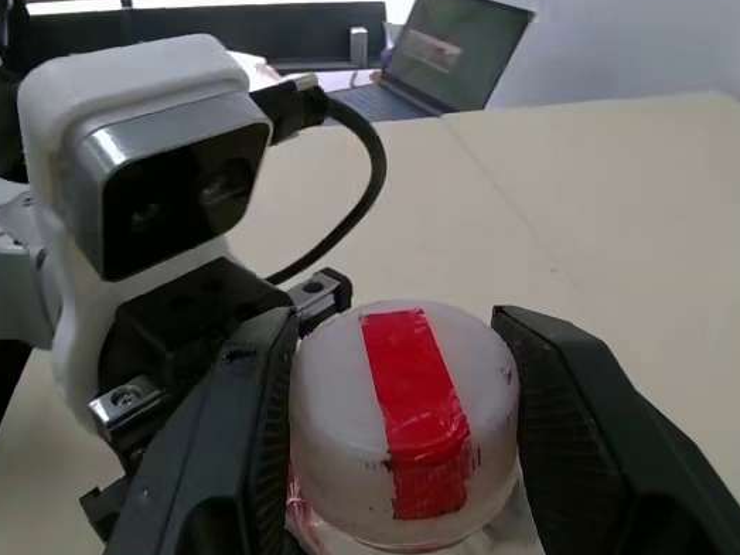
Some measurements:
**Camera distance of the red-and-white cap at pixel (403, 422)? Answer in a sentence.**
Looking through the camera, the red-and-white cap at pixel (403, 422) is about 8.0 cm away.

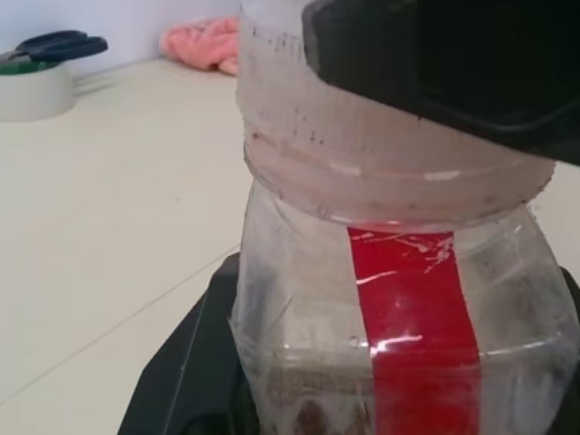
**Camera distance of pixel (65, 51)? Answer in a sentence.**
Looking through the camera, pixel (65, 51) is about 61.5 cm away.

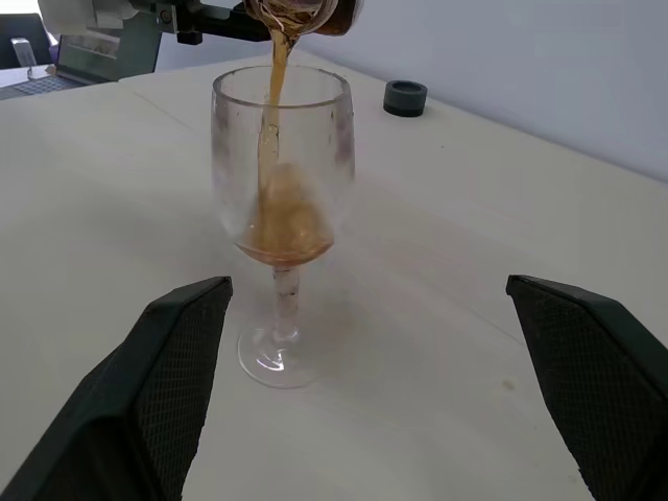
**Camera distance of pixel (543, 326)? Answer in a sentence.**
Looking through the camera, pixel (543, 326) is about 8.7 cm away.

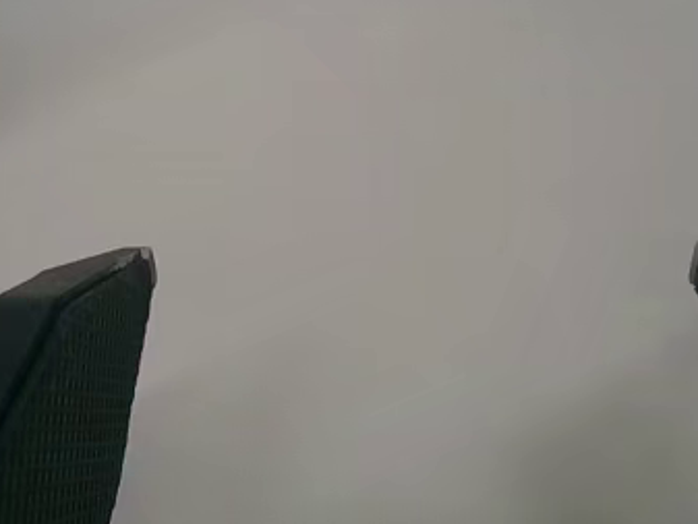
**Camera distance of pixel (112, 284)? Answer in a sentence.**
Looking through the camera, pixel (112, 284) is about 8.9 cm away.

